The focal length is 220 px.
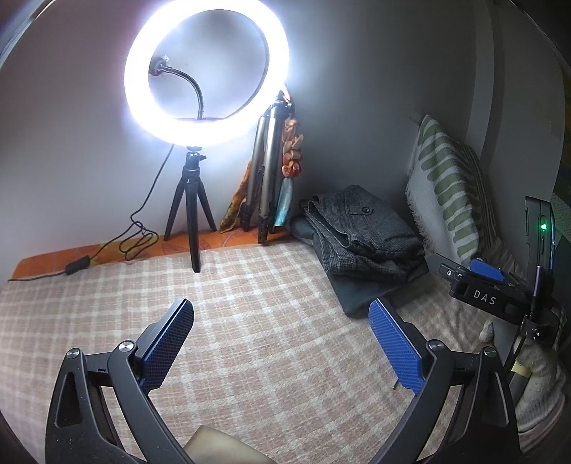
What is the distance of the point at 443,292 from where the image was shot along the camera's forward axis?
0.40 meters

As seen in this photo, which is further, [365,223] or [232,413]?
[365,223]

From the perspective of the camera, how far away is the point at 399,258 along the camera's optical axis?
346 mm

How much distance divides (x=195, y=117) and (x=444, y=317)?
1.908 ft

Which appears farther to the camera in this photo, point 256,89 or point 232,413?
point 256,89

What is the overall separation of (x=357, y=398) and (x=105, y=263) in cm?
47.4

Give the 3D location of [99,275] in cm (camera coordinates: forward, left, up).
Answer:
(29.3, 33.2, -6.7)

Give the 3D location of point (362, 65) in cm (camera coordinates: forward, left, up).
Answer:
(37.2, -19.3, 41.2)

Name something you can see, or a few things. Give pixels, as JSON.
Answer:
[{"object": "lit ring light", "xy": [207, 71]}]

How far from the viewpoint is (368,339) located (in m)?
0.29

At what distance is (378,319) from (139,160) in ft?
1.35

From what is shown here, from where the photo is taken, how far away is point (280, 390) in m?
0.21

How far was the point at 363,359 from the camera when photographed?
0.26 meters

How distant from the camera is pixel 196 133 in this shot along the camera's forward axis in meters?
0.29

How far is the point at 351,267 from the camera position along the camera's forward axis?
12.27 inches

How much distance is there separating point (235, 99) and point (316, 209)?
252mm

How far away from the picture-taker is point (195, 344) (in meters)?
0.24

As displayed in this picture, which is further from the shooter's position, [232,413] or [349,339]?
[349,339]
